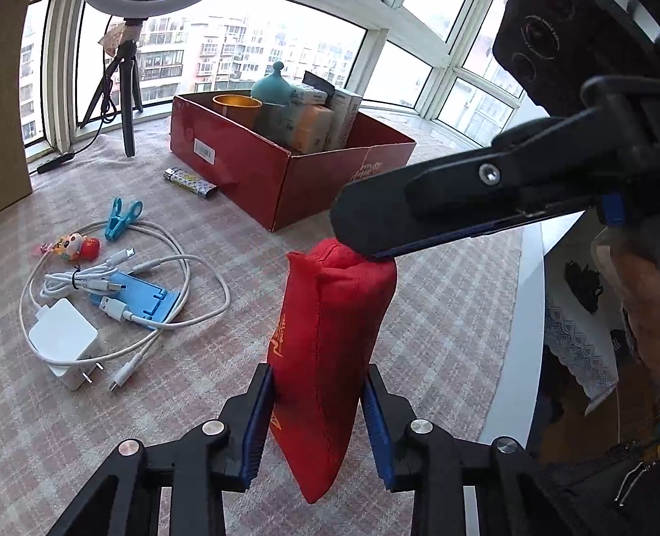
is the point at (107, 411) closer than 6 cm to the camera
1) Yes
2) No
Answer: 2
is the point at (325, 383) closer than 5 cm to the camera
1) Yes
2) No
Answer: 2
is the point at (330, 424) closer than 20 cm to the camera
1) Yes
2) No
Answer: 1
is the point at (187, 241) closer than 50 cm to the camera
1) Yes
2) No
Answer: 1
